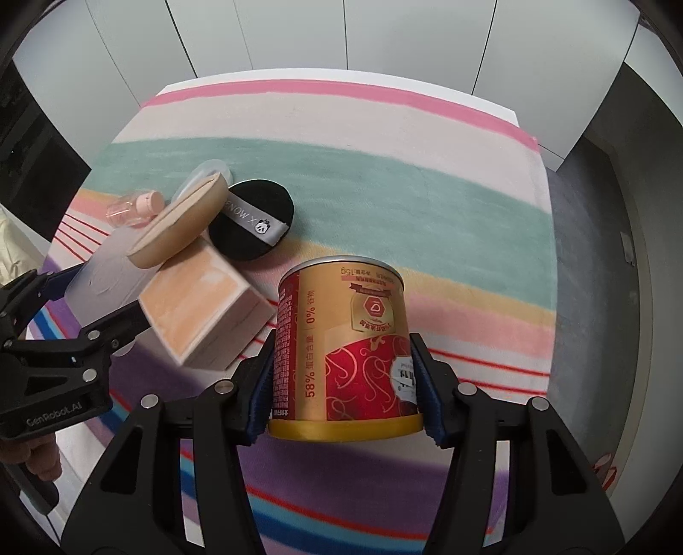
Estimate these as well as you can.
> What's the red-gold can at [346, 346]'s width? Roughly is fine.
2 inches
